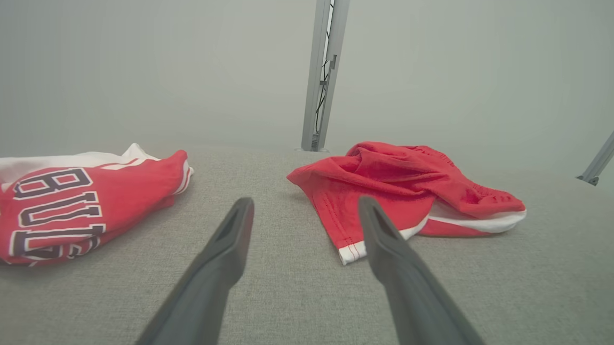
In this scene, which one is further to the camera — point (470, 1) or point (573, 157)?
point (573, 157)

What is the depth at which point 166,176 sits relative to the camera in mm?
276

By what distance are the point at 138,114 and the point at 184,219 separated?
548mm

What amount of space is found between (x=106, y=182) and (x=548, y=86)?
1.020 metres

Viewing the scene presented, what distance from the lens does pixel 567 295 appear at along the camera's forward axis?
0.793ft

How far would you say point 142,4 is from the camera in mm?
553

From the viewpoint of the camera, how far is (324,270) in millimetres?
239

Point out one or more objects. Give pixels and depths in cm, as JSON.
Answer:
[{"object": "garment", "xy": [396, 180], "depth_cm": 29.6}, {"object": "jersey", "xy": [64, 206], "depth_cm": 21.7}]

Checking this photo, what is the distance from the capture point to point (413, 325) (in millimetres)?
61

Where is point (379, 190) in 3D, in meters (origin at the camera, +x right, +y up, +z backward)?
(0.079, -0.020, -0.293)

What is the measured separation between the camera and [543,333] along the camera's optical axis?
20.9cm

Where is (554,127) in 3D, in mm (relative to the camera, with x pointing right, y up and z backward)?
(760, 137, -779)

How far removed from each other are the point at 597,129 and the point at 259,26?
41.98 inches

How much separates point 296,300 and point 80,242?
0.593 ft

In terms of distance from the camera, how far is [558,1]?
0.606 metres

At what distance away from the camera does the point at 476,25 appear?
2.080ft

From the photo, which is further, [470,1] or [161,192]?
[470,1]

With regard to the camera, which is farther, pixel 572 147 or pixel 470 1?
pixel 572 147
